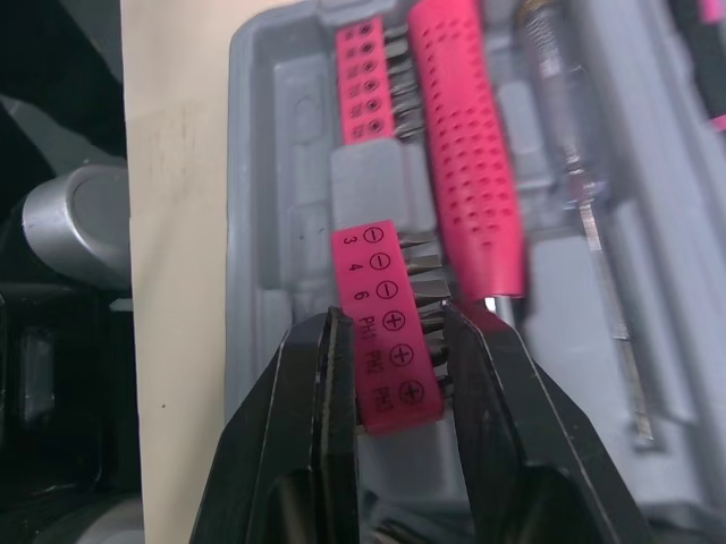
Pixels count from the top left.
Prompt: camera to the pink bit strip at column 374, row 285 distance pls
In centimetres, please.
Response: 10.9 centimetres

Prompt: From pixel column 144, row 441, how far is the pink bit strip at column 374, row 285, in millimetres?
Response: 88 millimetres

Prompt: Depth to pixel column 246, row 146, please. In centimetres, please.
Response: 13.4 centimetres

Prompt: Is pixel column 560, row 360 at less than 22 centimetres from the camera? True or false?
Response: True

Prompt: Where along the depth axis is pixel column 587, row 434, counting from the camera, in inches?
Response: 2.4 inches

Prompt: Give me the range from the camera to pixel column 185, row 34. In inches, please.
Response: 7.4 inches

